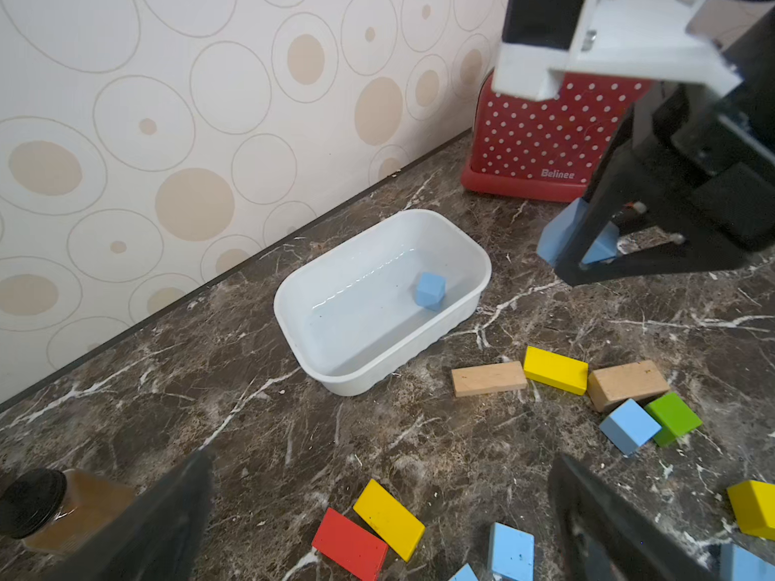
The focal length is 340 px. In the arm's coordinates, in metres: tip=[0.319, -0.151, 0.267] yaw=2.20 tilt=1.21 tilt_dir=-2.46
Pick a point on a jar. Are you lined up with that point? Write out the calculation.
Jar: at (57, 504)
Where the gripper would land if it went straight down: (427, 559)
Gap right in the picture ≈ -0.278 m
Gap up in the picture ≈ 0.028 m
Picture right, in the arm's axes = (cos(yaw), sin(yaw)) = (cos(2.20), sin(2.20)) = (-0.589, 0.808)
Picture up, in the arm's axes = (-sin(yaw), cos(yaw)) = (-0.808, -0.589)
Move = gap right × picture right + gap up × picture up = -0.278 × (-0.589, 0.808) + 0.028 × (-0.808, -0.589) = (0.141, -0.241) m
Target = tip + move = (0.319, -0.151) + (0.141, -0.241) = (0.460, -0.392) m
Length of the move = √(0.141² + (-0.241)²) = 0.279 m
Lined up (within 0.02 m)? 0.279 ≥ 0.02, so no
